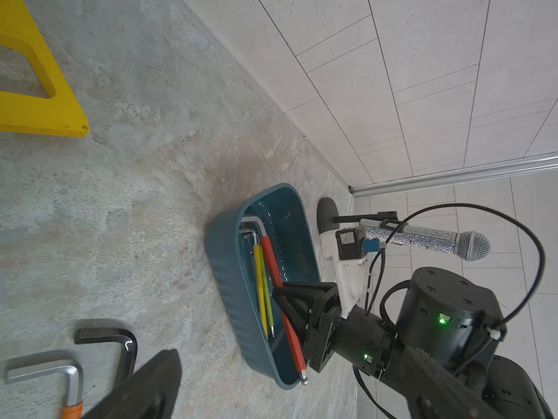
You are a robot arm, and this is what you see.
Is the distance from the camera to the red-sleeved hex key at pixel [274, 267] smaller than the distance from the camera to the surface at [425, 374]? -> No
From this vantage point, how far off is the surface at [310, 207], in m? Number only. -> 0.537
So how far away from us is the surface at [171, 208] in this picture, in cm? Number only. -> 26.4
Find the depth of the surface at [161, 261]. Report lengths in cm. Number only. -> 24.8
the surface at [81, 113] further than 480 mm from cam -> No
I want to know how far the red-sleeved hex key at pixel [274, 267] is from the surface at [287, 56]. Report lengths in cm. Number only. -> 30.9
